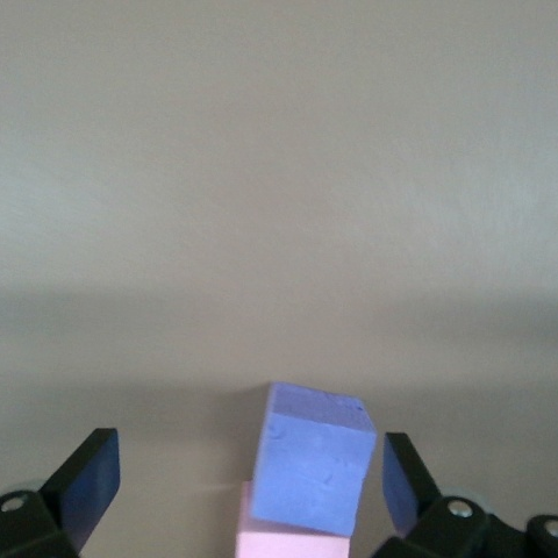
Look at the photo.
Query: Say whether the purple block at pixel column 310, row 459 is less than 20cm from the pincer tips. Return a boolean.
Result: true
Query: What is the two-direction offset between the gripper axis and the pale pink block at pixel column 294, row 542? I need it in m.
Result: Shift 0.02m right and 0.09m down.
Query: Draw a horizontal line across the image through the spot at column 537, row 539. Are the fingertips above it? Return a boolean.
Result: True.
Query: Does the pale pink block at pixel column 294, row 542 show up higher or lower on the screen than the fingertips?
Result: In the picture, the pale pink block at pixel column 294, row 542 appears lower than the fingertips.
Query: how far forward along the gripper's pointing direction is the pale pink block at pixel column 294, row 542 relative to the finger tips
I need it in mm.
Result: 73mm from the fingertips.
